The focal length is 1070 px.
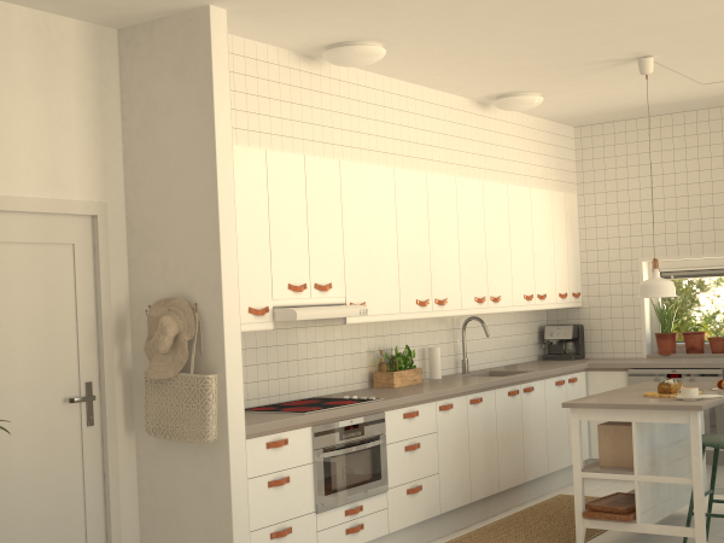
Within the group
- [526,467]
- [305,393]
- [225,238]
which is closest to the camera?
[225,238]

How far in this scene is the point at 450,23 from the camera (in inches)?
218

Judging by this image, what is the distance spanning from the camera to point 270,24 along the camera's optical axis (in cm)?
536

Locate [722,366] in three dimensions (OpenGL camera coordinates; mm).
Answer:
(2642, -698, -7983)

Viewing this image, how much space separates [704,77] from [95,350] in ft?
15.0

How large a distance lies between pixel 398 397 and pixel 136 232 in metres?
1.89

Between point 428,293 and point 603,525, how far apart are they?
6.05 feet

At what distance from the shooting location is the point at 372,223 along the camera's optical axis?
21.4ft

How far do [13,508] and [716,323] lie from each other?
5953mm

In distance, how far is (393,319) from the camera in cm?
667

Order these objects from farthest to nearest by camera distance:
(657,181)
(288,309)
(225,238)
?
1. (657,181)
2. (288,309)
3. (225,238)

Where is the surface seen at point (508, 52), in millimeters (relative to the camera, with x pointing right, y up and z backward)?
(844, 1265, -6271)

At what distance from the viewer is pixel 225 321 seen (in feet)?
16.1

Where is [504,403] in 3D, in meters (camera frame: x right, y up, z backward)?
(0.98, -0.91, -7.37)

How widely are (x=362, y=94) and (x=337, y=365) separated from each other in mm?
1674

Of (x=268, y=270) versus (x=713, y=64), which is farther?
(x=713, y=64)

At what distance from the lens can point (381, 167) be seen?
664 centimetres

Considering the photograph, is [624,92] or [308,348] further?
[624,92]

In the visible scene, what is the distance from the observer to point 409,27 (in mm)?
5565

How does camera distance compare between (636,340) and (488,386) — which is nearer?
(488,386)

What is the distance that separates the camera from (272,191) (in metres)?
5.71

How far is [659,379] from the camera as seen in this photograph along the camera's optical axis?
8235 mm

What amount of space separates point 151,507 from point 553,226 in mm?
4669
